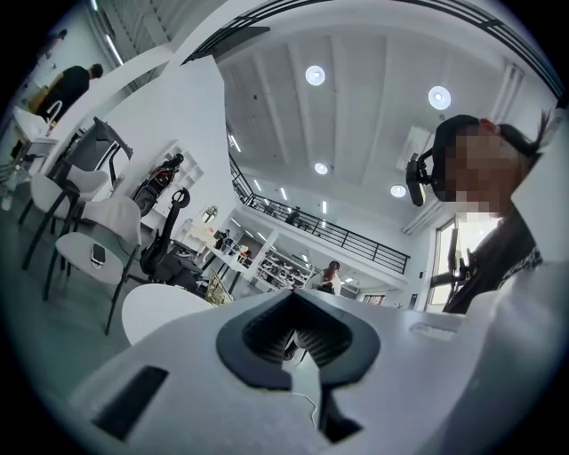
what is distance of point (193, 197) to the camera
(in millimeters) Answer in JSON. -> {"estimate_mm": 2623}
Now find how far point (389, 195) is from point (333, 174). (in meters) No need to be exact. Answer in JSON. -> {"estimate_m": 2.41}
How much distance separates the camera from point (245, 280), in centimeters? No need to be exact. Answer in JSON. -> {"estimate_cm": 422}
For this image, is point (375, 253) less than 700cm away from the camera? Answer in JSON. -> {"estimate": true}
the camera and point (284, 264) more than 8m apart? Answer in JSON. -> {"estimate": false}
